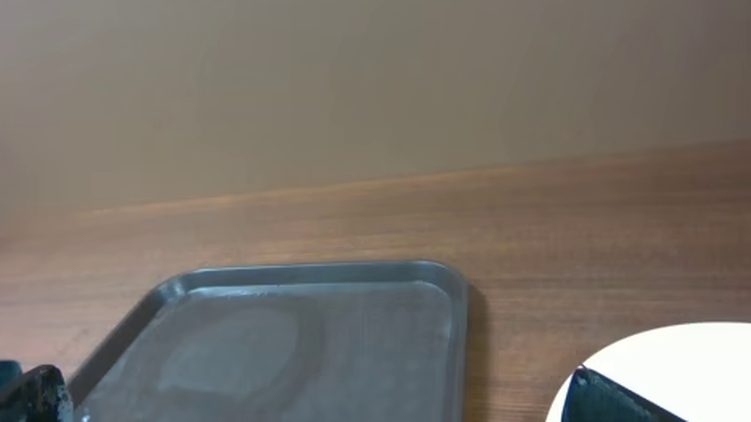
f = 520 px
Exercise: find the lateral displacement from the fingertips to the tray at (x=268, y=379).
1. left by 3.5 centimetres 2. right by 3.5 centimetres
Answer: 1.
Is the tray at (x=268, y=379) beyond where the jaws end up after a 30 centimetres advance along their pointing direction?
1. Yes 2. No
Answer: 2.
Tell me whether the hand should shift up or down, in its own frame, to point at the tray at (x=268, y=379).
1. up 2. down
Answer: 2.
